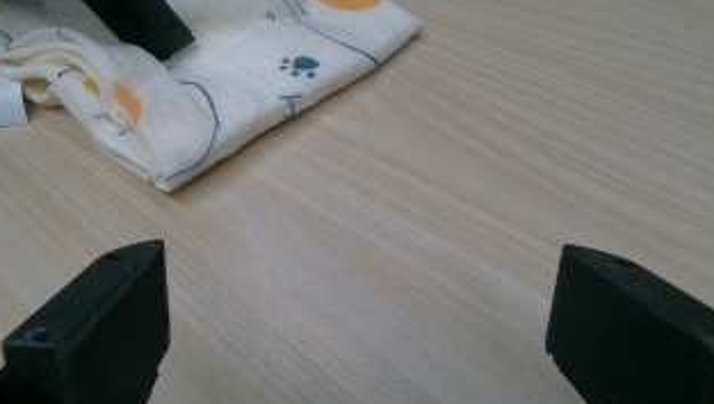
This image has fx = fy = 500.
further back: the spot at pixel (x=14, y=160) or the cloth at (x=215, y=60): The cloth at (x=215, y=60)
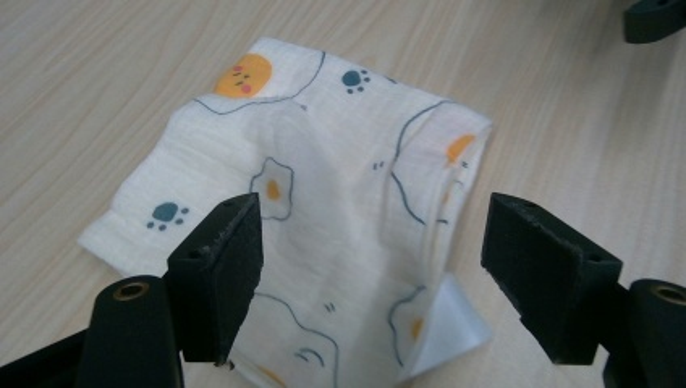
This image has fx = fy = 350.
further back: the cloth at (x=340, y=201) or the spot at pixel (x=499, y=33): The spot at pixel (x=499, y=33)
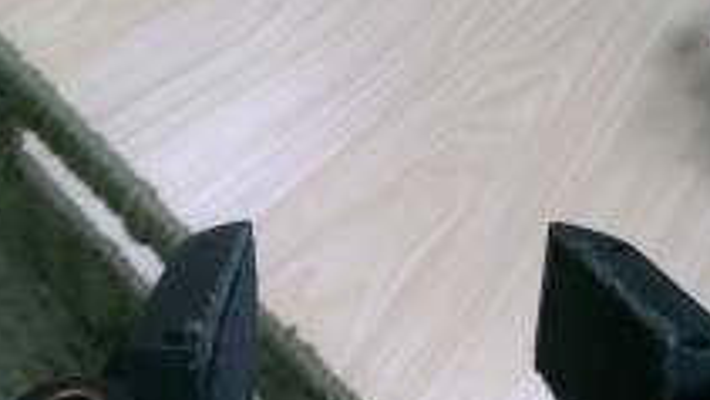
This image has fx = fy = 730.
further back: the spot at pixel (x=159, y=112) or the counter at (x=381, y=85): The counter at (x=381, y=85)
